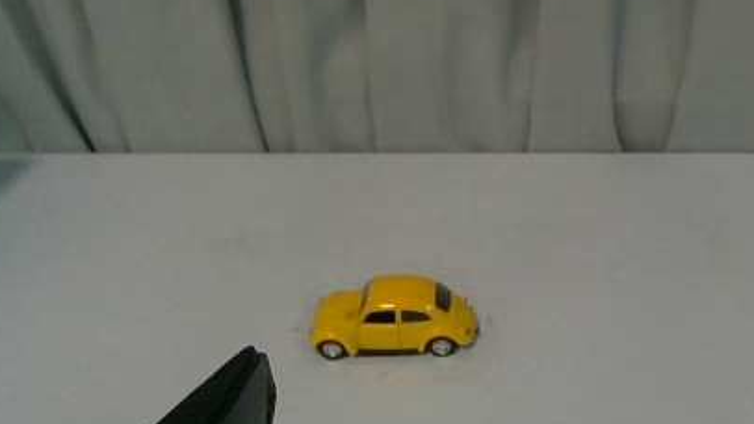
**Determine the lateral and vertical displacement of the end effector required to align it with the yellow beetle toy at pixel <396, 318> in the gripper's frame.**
Move 56 mm to the left and 211 mm down.

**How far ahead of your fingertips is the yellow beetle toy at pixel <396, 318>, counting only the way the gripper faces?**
258 mm more.

